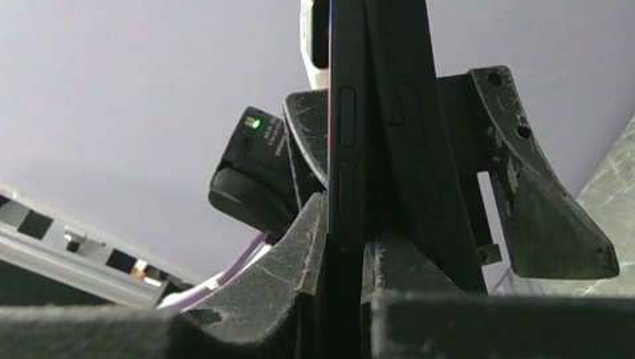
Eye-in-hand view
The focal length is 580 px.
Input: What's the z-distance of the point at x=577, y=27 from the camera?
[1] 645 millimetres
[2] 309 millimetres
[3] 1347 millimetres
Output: 1
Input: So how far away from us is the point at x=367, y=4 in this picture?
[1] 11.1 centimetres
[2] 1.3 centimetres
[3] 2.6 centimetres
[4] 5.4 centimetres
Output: 1
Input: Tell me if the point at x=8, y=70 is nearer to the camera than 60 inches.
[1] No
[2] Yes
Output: 2
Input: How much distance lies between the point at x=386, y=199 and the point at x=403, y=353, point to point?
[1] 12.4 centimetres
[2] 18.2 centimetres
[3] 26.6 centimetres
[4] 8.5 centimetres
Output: 4
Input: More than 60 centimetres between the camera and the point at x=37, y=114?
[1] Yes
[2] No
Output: 1
